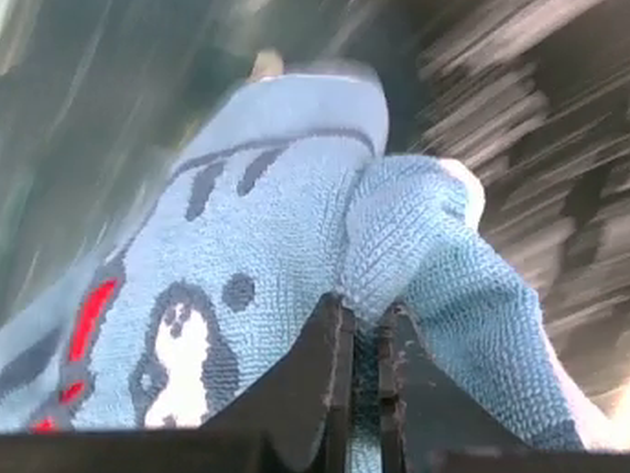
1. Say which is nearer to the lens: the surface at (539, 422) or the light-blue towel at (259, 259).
The surface at (539, 422).
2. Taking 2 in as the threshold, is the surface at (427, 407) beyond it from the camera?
Yes.
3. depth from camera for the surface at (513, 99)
0.368 m.
